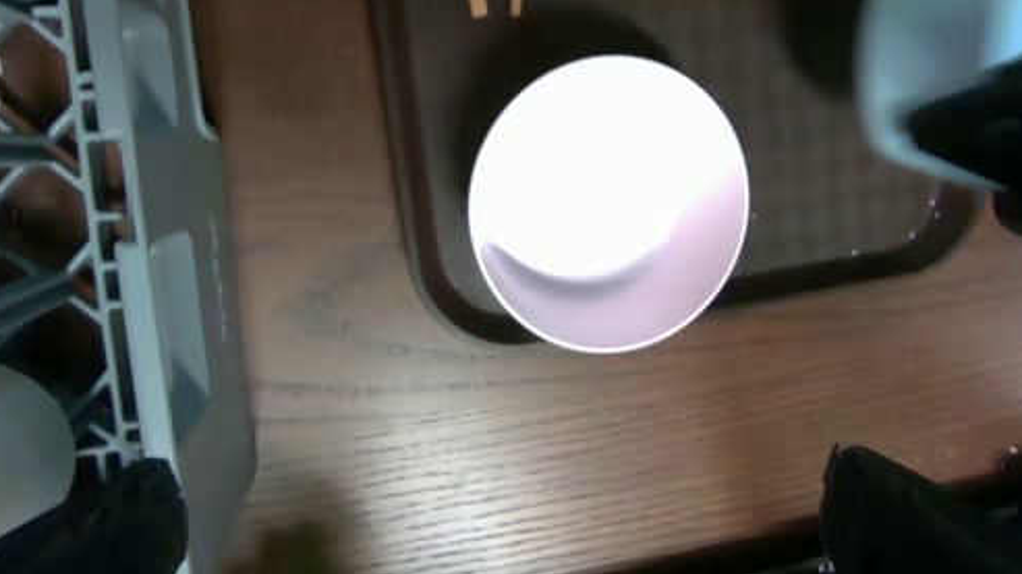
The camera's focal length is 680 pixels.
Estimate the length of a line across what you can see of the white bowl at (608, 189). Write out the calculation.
Actual size ~ 12.0 cm
Opposite edges: (608, 56), (608, 351)
Size in pixels = 351 - 56 = 295 px
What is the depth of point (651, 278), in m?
0.307
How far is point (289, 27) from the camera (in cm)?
28.2
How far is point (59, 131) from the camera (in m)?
0.260
